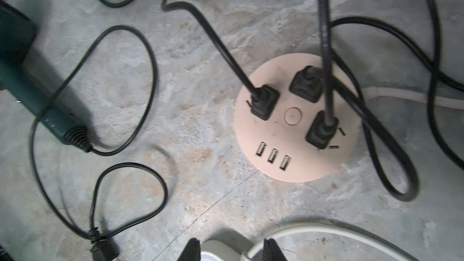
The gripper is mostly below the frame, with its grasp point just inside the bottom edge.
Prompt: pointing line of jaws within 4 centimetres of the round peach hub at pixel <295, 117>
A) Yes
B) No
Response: B)

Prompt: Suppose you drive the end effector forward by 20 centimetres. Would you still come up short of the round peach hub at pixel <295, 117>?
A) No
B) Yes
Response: A)

